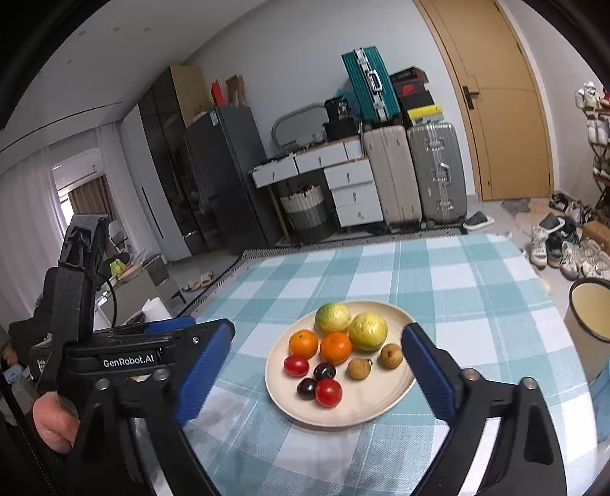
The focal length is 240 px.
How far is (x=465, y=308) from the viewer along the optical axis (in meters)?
0.307

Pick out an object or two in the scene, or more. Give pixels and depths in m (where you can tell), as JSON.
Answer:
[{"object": "cream enamel pot", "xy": [589, 313]}, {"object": "round cream plate", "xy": [366, 414], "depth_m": 0.215}]

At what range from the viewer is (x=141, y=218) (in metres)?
2.948

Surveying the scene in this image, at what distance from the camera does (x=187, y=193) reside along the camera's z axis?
2.678 meters

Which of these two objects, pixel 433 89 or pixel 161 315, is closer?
pixel 161 315

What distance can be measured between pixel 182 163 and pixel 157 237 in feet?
4.679

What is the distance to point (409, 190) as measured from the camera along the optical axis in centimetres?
157.0

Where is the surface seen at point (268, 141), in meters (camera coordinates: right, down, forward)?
(-0.558, -1.442, 2.468)

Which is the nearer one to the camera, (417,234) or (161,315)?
(161,315)

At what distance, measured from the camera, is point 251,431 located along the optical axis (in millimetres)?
235

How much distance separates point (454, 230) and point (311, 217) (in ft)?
3.974

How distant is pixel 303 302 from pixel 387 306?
0.619 feet

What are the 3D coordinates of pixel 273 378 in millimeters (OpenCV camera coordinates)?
(-57, 155, 289)

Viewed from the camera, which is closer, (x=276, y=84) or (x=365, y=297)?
(x=365, y=297)

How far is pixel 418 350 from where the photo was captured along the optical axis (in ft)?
0.305

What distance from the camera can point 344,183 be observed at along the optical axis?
178.4 centimetres

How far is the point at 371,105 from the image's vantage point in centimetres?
139.1

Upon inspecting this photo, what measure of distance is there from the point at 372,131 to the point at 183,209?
2654mm
